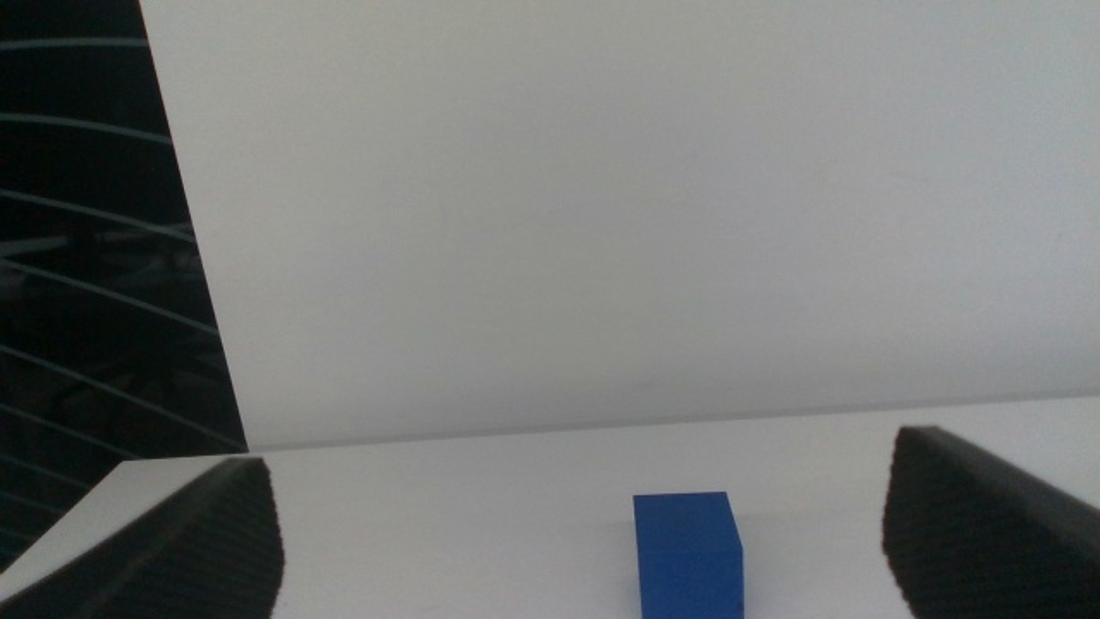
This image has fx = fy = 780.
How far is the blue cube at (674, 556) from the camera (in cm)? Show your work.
True span ~ 4.8 cm
Endpoints: (638, 558), (743, 554)
Span in the image = sqrt((743 - 638)**2 + (558 - 554)**2) = 105 px
Depth = focal length * true span / span in the image = 780 * 4.8 / 105 = 35.7 cm
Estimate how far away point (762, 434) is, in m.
0.558
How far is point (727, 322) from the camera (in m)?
0.608
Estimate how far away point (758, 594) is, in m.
0.403
